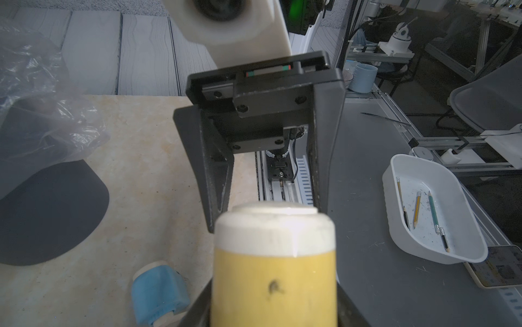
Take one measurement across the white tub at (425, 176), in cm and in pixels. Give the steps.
Actual size ≈ 19.6 cm
Edges: (389, 229), (465, 197)
Apparent size = √((465 - 389)² + (229 - 197)²) = 82 px
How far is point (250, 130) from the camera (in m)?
0.158
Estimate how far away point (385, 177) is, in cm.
49.4
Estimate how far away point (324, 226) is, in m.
0.060
